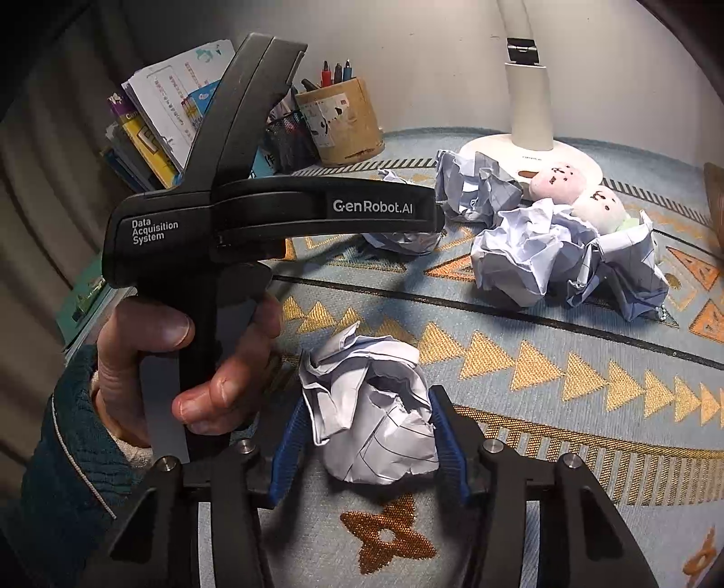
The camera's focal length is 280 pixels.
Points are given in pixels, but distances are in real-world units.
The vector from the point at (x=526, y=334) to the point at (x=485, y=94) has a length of 12.8 inches.
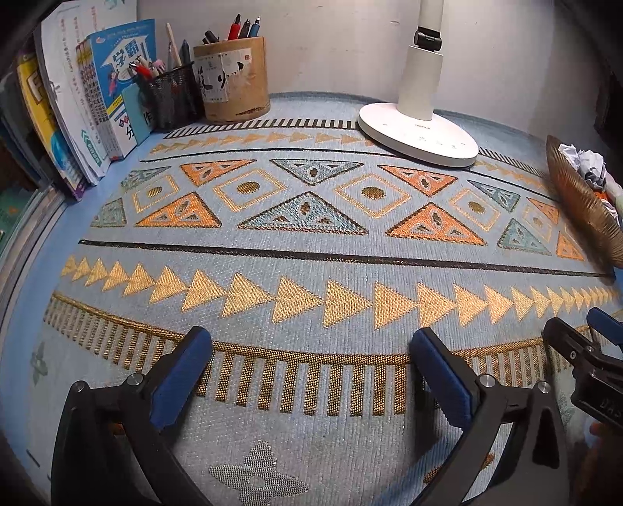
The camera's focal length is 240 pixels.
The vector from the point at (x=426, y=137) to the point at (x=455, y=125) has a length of 4.0 inches.
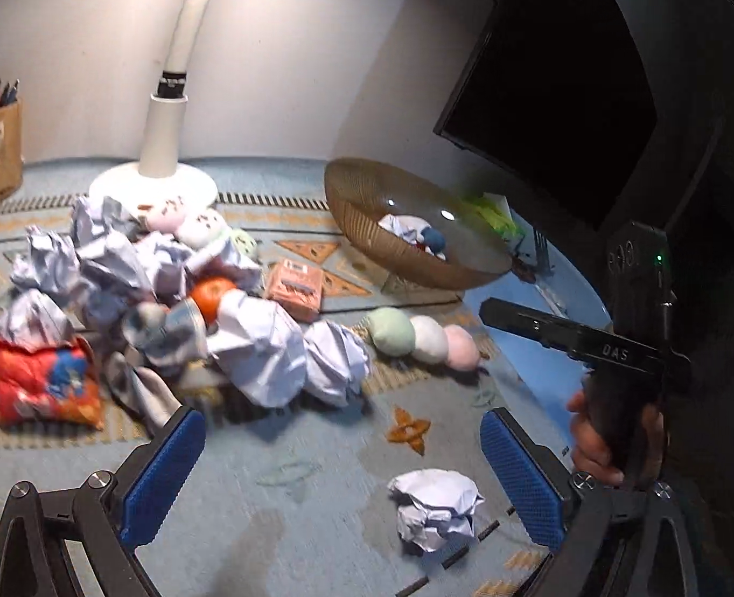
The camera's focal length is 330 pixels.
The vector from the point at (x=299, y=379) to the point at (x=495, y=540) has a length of 7.6 inches.
